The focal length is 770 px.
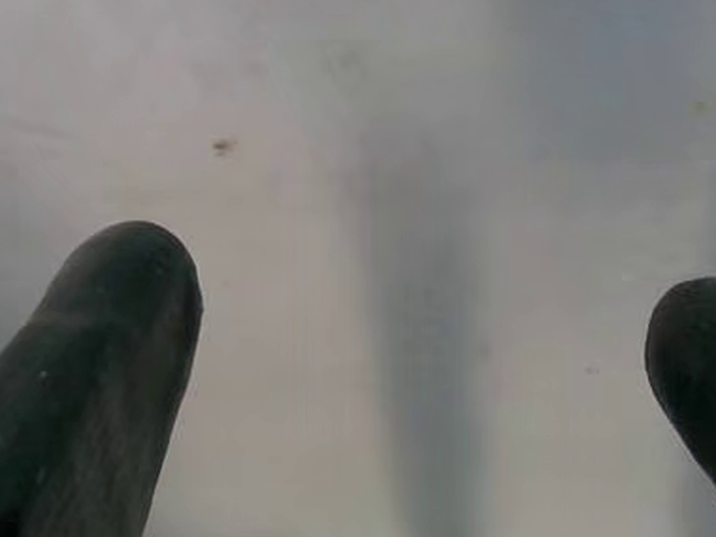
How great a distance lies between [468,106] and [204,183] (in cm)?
20.0

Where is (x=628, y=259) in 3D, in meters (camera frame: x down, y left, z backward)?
(-0.007, -0.208, -0.584)

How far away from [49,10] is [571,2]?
33.6 cm

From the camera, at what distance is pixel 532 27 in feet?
1.597

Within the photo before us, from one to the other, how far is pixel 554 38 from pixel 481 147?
3.54 inches

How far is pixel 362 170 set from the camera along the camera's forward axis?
0.555 meters

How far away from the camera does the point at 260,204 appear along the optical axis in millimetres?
577

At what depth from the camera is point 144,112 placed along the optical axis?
0.539 m

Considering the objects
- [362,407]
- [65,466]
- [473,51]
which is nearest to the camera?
[65,466]

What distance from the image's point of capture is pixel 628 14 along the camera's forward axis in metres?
0.478

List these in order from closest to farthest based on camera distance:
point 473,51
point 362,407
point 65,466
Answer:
point 65,466
point 473,51
point 362,407

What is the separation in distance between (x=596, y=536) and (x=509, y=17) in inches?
21.90

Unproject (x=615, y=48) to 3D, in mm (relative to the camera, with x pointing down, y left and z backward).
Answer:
(-144, -168, -491)

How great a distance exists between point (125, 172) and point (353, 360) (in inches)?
9.55

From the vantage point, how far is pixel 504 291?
0.607 meters

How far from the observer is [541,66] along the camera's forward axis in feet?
1.646

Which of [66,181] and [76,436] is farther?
[66,181]

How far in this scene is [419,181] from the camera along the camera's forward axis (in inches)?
21.95

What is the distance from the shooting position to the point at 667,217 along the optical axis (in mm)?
562

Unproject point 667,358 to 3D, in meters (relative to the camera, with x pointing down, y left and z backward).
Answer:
(0.012, -0.041, -0.100)

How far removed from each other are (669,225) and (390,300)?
22.1 centimetres

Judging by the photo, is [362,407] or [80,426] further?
[362,407]

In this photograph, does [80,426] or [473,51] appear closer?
[80,426]
